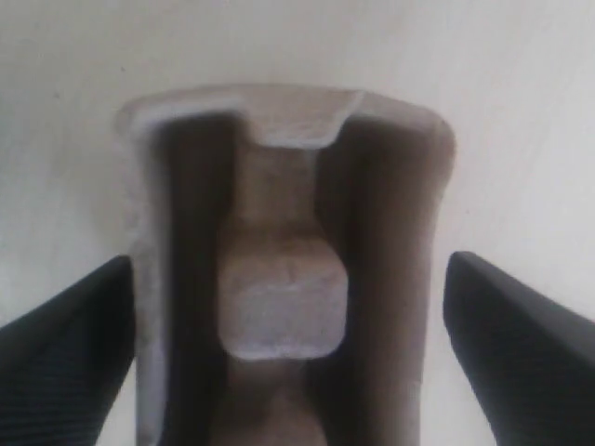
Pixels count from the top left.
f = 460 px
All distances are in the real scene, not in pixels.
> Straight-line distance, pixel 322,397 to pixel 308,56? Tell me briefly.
roughly 92 mm
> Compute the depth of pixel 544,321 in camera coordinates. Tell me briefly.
80 mm.
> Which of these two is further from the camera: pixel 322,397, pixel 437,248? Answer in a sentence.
Pixel 437,248 is more distant.
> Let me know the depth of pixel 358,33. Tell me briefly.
Estimated at 132 mm.
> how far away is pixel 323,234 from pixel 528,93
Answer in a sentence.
It's about 85 mm.
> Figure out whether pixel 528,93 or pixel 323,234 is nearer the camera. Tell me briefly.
Looks like pixel 323,234.
